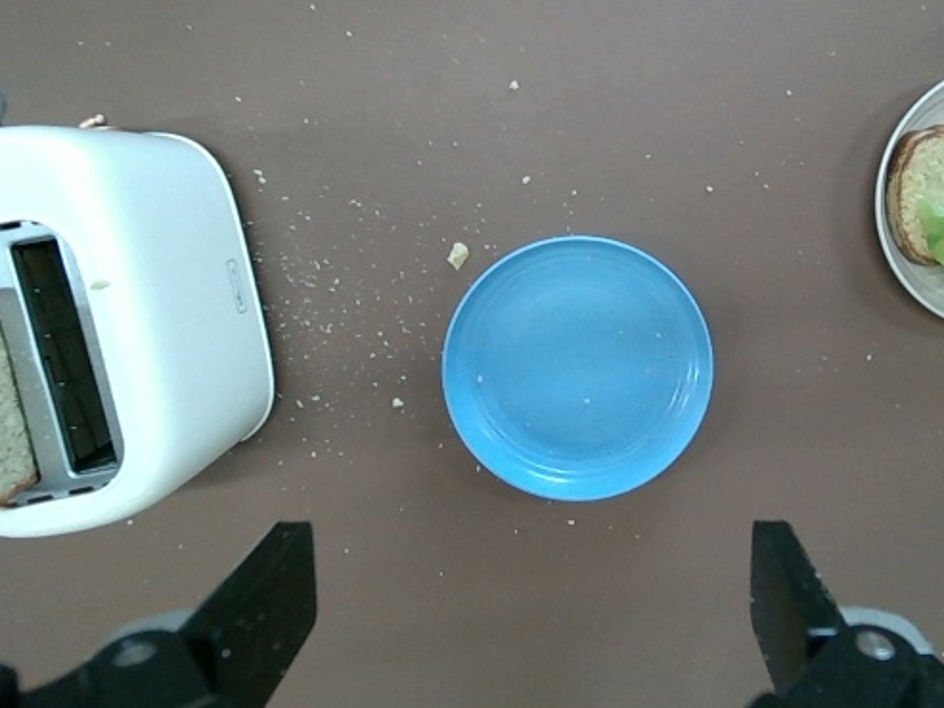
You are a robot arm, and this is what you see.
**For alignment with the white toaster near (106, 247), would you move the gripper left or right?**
Left

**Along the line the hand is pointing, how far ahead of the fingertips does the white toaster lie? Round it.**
23cm

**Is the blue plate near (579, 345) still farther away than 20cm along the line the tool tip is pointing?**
Yes

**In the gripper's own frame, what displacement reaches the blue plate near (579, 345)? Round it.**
Right 1cm / down 4cm / forward 39cm

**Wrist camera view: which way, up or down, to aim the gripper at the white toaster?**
Up

